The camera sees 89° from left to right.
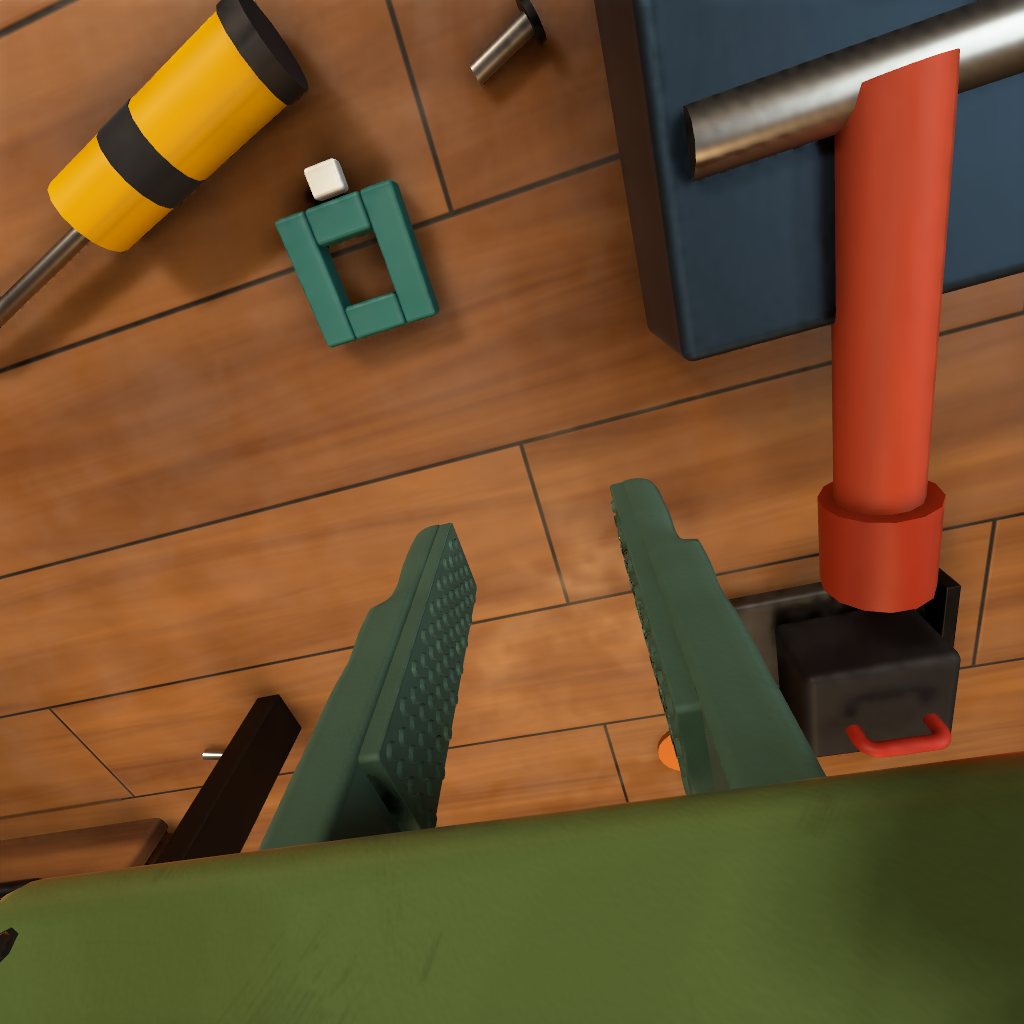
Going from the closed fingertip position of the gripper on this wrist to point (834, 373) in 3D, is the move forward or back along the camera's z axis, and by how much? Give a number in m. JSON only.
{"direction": "forward", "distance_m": 0.052}

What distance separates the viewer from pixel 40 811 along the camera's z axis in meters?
0.498

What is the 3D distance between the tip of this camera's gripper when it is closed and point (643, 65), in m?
0.144

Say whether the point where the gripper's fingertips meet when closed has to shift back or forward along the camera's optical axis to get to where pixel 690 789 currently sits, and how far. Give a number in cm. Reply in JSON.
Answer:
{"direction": "back", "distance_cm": 7.2}

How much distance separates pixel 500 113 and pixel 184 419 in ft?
0.774

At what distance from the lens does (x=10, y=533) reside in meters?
0.347

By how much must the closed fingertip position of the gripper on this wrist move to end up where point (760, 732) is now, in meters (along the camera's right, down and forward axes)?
(0.021, 0.023, -0.087)

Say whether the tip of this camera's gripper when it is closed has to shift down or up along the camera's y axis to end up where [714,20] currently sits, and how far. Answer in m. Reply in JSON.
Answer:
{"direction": "up", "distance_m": 0.146}

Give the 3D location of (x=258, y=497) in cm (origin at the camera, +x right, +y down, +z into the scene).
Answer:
(-16.0, -0.9, 32.5)

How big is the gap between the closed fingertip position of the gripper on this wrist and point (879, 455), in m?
0.142

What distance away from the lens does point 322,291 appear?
25.3 cm

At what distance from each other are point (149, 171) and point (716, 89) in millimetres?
225

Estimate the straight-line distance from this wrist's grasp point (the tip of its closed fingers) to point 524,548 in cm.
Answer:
18.7

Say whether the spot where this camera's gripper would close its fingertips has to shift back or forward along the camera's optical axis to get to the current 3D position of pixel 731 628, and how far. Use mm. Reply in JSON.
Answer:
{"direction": "back", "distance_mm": 72}

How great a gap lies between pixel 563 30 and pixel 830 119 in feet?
0.412

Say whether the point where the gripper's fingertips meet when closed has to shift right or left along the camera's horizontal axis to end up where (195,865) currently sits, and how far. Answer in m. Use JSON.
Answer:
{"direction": "left", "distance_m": 0.039}

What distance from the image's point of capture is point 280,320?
0.274 m

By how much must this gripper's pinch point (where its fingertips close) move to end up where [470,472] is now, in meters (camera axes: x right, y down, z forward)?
(-0.033, -0.026, 0.163)

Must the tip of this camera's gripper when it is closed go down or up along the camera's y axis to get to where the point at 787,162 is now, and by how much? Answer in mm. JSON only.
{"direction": "up", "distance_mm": 114}

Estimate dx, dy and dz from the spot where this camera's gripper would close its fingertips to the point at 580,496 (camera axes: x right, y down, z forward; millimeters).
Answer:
(34, -11, 167)
